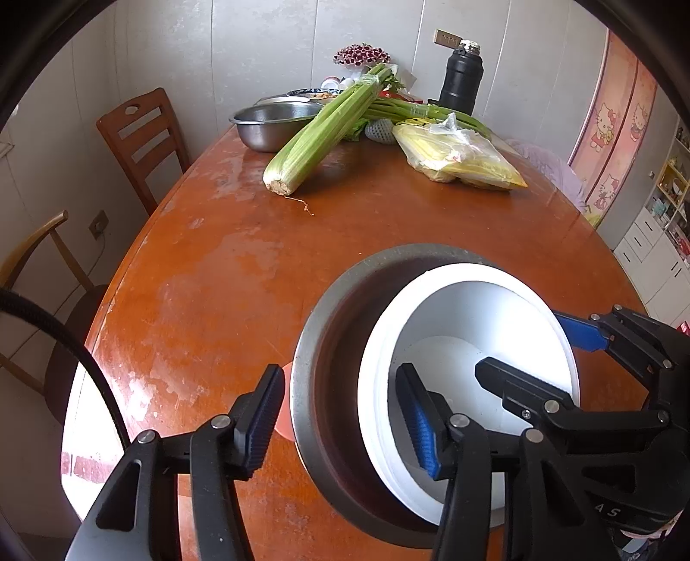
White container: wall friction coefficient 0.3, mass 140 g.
I wonder if the steel bowl @ (327, 345) is further away from the camera than the round brown table @ (354, 241). Reply YES or NO.
Answer:
NO
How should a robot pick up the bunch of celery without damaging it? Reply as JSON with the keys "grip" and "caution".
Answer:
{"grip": "close gently around the middle of the bunch", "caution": "avoid squeezing hard, as the stalks can snap or bruise"}
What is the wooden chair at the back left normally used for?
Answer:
It is normally used for sitting on.
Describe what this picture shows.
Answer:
Black robot grippers reach over a reddish-brown table, one of them at a white round container sitting in a metal basin, with vegetables, a black bottle and other items towards the back.
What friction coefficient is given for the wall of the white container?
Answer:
The given friction coefficient is 0.3.
